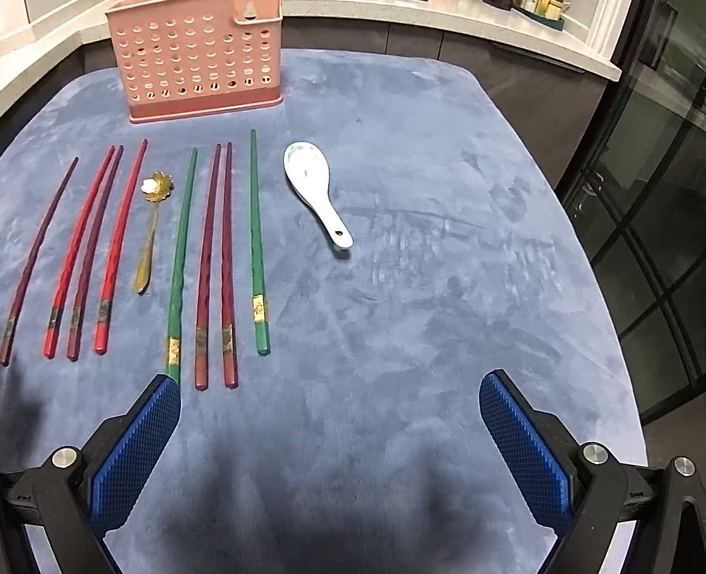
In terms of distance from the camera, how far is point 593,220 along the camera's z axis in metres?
0.980

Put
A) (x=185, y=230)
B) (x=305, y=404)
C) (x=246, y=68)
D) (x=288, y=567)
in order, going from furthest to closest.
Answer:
(x=246, y=68), (x=185, y=230), (x=305, y=404), (x=288, y=567)

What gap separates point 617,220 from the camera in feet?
2.820

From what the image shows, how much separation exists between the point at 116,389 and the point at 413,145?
1.116ft

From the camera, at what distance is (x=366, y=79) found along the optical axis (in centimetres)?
43.9

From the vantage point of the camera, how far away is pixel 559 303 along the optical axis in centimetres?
26.3

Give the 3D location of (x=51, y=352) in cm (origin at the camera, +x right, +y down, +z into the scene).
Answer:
(-20.6, 4.7, 18.9)

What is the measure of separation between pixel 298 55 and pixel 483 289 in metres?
0.438

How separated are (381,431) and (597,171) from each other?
1134 mm

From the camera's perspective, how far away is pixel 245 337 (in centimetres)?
22.3

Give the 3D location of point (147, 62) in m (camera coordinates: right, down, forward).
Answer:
(-0.211, -0.233, 0.289)

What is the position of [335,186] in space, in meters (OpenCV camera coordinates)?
(-0.014, -0.086, 0.308)

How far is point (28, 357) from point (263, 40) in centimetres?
35.9

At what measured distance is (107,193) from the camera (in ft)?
0.905

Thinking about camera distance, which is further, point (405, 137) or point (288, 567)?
point (405, 137)

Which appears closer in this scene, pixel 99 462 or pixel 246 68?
pixel 99 462

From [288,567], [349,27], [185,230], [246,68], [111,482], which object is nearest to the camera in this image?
[111,482]

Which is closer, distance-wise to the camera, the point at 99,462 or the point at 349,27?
the point at 99,462

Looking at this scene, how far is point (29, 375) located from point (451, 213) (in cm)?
35.7

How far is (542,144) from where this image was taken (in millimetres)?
899

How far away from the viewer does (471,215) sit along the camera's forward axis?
1.008 ft

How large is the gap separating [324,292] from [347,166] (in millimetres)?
137

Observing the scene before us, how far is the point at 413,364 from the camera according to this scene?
22.4cm
